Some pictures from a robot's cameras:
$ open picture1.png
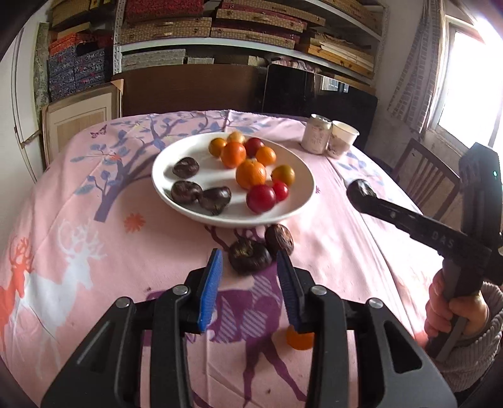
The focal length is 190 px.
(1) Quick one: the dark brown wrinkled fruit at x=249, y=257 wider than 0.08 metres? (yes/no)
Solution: No.
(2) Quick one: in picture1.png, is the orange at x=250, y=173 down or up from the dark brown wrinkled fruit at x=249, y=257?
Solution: Up.
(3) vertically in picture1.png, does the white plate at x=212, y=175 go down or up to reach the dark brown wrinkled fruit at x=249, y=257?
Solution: Down.
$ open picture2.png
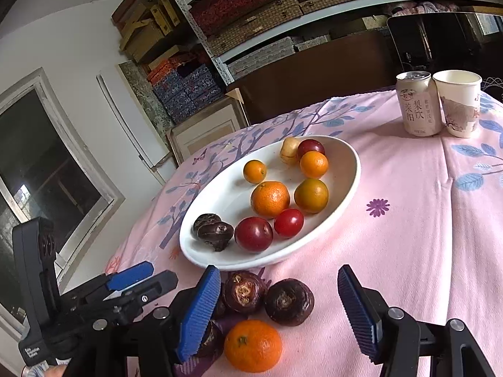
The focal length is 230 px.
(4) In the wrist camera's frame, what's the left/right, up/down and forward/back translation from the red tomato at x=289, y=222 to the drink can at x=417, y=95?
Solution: 0.173 metres right, then 0.165 metres up, then 0.006 metres forward.
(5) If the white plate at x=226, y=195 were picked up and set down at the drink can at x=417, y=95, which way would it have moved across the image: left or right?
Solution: Right.
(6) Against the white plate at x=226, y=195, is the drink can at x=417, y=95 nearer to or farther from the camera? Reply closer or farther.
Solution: Closer.
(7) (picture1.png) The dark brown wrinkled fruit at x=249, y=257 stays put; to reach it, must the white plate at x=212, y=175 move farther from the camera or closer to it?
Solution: Closer.
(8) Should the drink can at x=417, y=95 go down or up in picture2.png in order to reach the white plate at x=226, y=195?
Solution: Down.
